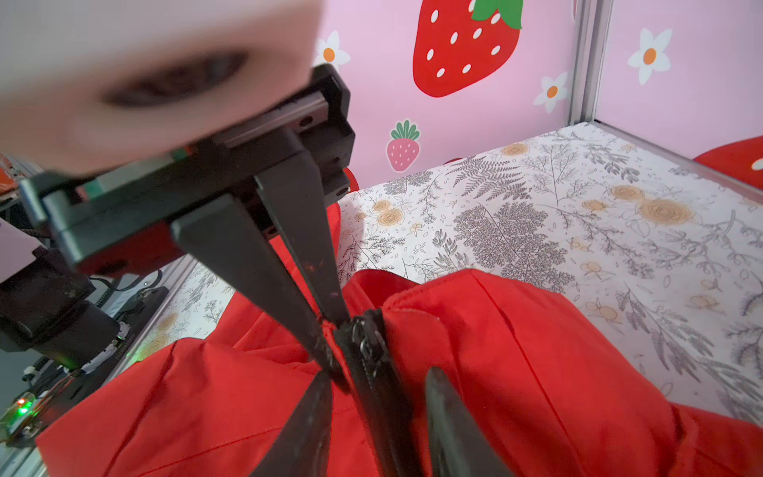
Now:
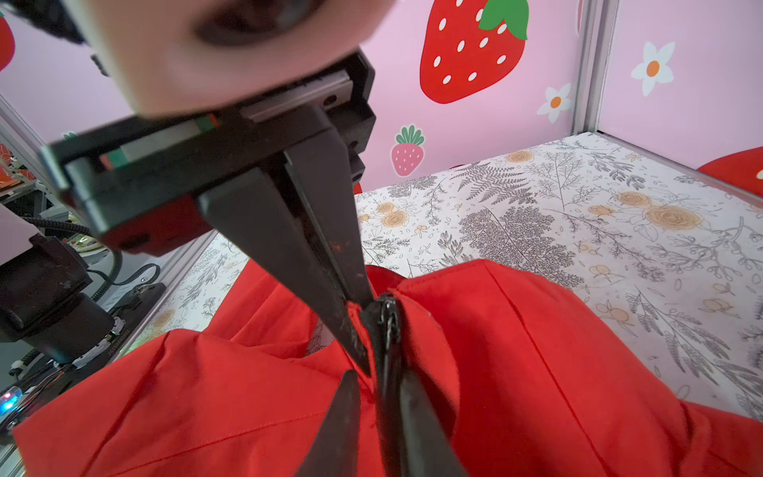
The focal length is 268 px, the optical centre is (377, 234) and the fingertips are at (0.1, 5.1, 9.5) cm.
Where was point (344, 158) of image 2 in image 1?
[316, 179]
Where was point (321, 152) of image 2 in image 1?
[293, 175]
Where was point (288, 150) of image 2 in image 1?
[258, 175]
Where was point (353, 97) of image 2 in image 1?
[331, 117]
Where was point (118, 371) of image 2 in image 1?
[130, 380]
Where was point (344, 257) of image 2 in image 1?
[318, 277]
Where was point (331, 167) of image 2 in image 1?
[303, 190]
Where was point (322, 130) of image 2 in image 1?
[293, 154]
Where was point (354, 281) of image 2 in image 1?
[329, 300]
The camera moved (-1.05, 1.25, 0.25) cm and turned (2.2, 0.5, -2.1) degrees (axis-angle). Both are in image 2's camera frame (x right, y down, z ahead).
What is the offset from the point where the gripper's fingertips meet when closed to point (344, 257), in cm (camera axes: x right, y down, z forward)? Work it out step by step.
Same point in image 1: (318, 277)
Lens distortion: small
With the camera's turn undone = (318, 277) rotated by (-2.2, -0.5, 2.1) degrees = (313, 285)
Shift in x = 313 - 344 = -31 px
Pixels from centre = 313 - 377 = -64 px
Depth = (focal length · move right - pixels from centre · move ahead) / shift = (268 · (-1.05) - (-64) · 0.25) / (-31) = (-281.4 - (-16)) / (-31) = -265.4 / (-31) = 8.6 cm
Right of the camera = (x - centre x) · depth / focal length = (344 - 377) · 8.6 / 268 = -1.1 cm
Down from the camera = (y - centre y) · depth / focal length = (257 - 234) · 8.6 / 268 = 0.7 cm
Offset = (right, down, depth) - fingertips = (-1.1, 0.7, 8.6) - (0.1, 5.1, 9.5) = (-1.2, -4.4, -0.9) cm
Would closing now pinch that exact spot? no
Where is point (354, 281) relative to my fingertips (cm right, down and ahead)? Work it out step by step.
Same point in image 1: (329, 300)
Lens distortion: small
With the camera's turn undone = (329, 300) rotated by (-2.2, -0.5, 2.1) degrees = (323, 309)
Shift in x = 323 - 354 = -31 px
Pixels from centre = 323 - 377 = -54 px
Depth = (focal length · move right - pixels from centre · move ahead) / shift = (268 · (-1.05) - (-54) · 0.25) / (-31) = (-281.4 - (-13.5)) / (-31) = -267.9 / (-31) = 8.6 cm
Right of the camera = (x - centre x) · depth / focal length = (354 - 377) · 8.6 / 268 = -0.7 cm
Down from the camera = (y - centre y) · depth / focal length = (281 - 234) · 8.6 / 268 = 1.5 cm
Offset = (right, down, depth) - fingertips = (-0.7, 1.5, 8.6) - (0.1, 5.1, 9.5) = (-0.8, -3.6, -0.9) cm
Would closing now pinch that exact spot? no
